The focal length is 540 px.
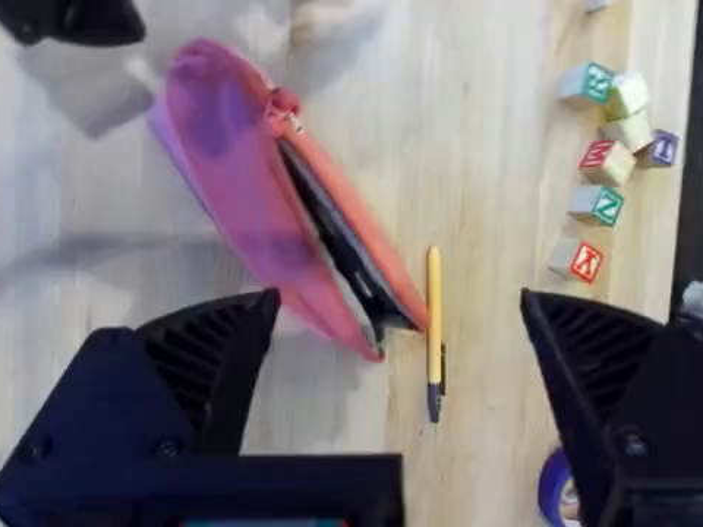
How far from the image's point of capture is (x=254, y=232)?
33.0cm

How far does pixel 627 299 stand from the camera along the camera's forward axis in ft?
1.68

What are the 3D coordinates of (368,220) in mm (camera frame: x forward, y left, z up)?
(335, -11, 27)

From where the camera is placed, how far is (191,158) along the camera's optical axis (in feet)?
1.07

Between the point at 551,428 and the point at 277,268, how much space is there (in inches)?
12.64

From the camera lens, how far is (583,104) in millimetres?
455

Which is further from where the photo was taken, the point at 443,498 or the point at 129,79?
the point at 443,498

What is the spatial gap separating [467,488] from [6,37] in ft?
1.55

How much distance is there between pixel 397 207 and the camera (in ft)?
1.38

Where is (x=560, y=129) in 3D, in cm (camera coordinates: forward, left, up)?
(46.6, -18.7, 12.1)

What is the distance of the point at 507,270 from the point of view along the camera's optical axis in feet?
1.51

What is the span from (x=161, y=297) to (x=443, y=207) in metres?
0.22

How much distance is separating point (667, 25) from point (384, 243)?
391mm

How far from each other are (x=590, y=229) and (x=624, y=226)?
1.70 inches

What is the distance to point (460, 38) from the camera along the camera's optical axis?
0.42 metres

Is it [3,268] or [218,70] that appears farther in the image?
[3,268]

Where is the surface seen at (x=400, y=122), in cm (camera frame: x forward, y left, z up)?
(41.5, -3.9, 11.0)

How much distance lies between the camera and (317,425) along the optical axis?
416 mm

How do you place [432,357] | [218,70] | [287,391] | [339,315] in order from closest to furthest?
[218,70] → [339,315] → [287,391] → [432,357]

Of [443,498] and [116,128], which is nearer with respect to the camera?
[116,128]

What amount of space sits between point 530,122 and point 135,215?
1.063 feet

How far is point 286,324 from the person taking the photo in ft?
1.31

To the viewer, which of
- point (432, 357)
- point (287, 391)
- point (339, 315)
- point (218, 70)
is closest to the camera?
point (218, 70)
